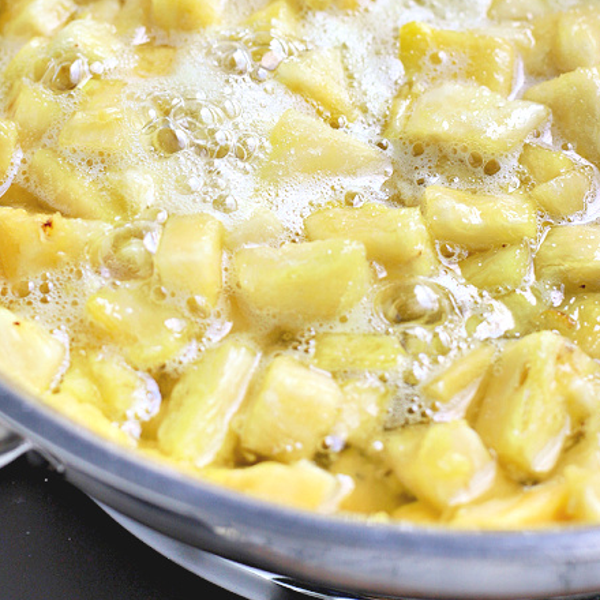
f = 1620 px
breadth of the pineapple chunk at (527,405): 2 cm.
true length of the diced pineapple at (471,119): 3 cm.
d(the diced pineapple at (471,119), the pineapple chunk at (527,405)): 8 cm.
